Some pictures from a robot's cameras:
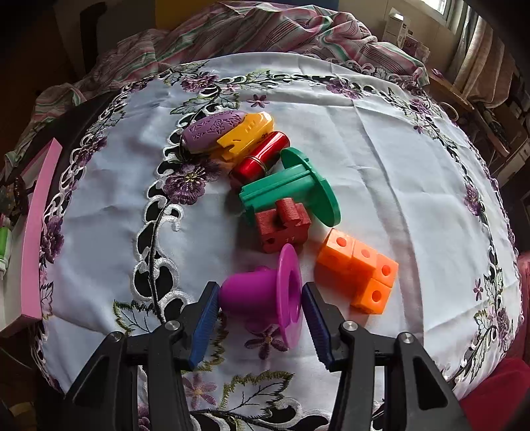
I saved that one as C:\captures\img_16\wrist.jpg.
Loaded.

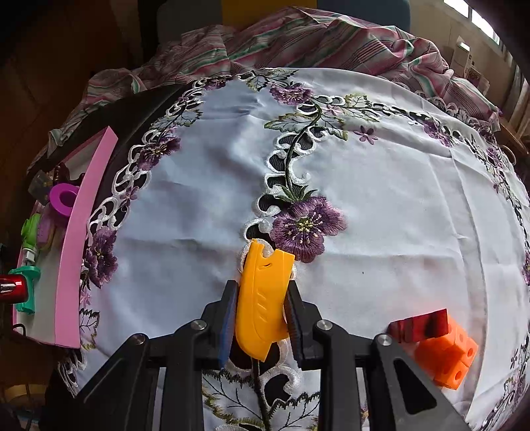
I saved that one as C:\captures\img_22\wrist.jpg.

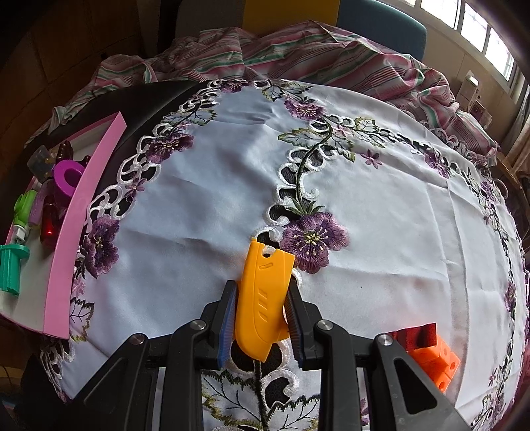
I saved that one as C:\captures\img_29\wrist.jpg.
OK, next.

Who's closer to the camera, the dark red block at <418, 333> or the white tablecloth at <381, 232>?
dark red block
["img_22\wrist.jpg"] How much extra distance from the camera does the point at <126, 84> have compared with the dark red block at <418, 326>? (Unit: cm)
33.1
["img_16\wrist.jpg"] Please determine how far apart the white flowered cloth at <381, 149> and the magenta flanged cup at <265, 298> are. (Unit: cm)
22.2
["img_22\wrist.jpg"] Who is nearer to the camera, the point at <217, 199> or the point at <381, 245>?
point at <381, 245>
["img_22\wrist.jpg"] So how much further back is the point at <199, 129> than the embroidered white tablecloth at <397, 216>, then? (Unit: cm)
6.8
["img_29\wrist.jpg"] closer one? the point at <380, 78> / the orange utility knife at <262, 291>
orange utility knife at <262, 291>
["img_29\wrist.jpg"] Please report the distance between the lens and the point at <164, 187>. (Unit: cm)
17.8
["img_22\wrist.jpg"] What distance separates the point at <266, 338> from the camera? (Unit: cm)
10.2
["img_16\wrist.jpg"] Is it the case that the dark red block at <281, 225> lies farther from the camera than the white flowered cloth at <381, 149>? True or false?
false
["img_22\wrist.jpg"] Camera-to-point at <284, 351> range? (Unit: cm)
11.3
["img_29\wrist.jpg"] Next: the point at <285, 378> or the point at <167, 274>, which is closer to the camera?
point at <285, 378>
